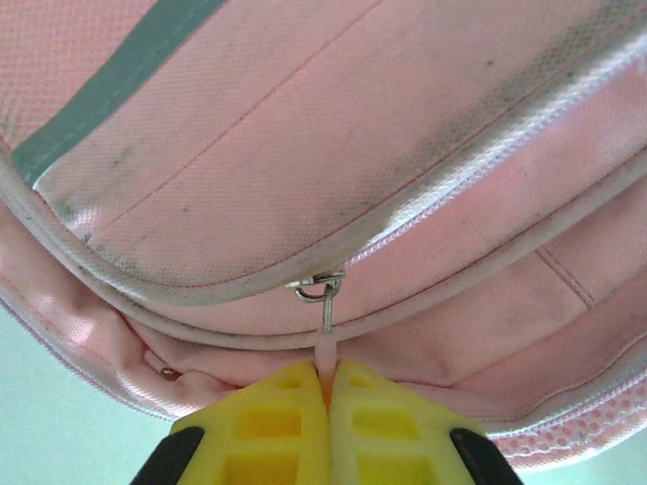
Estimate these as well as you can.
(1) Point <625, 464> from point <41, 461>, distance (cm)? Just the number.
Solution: 27
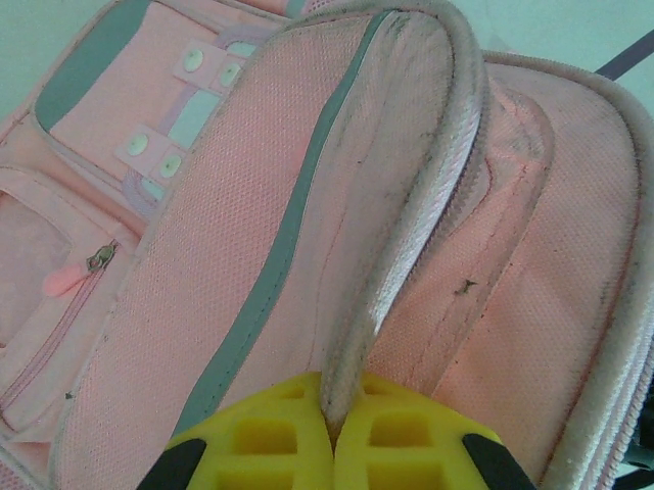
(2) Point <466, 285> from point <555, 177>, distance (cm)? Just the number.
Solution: 4
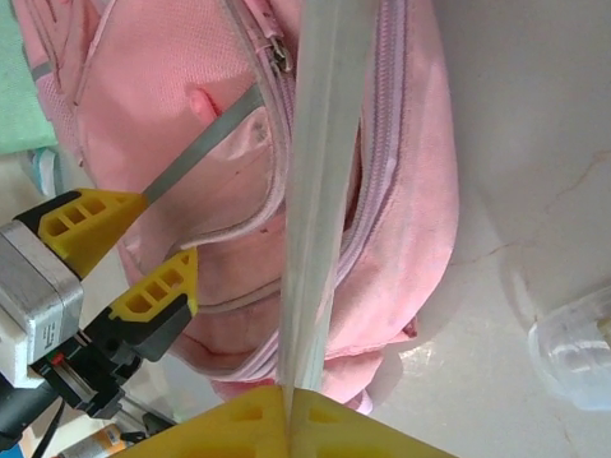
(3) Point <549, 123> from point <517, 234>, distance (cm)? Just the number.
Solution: 5
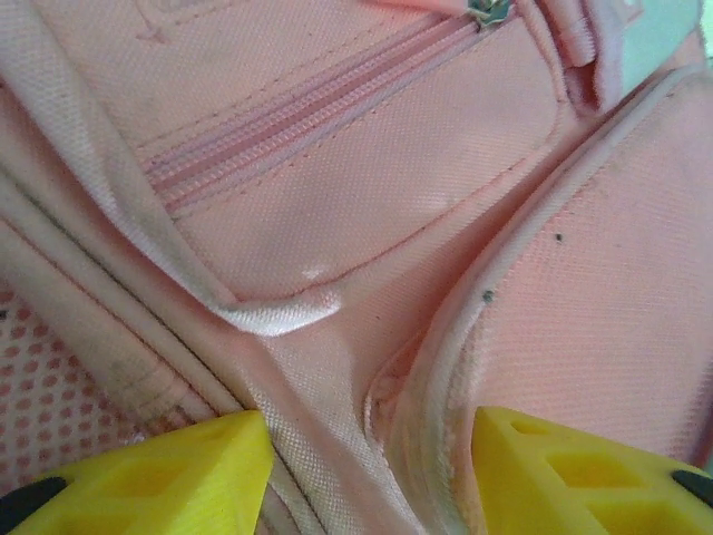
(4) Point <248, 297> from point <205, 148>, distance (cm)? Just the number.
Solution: 3
